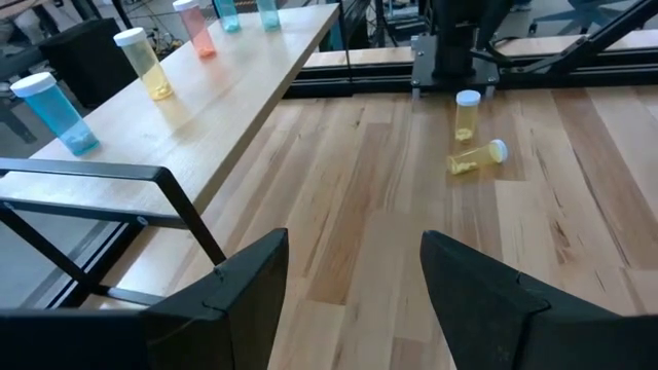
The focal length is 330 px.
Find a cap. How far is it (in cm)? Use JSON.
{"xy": [134, 35], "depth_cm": 29.0}
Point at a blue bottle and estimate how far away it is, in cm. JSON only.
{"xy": [268, 16], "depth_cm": 41.8}
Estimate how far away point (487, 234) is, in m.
0.314
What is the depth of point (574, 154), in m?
0.369
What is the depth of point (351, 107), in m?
0.527
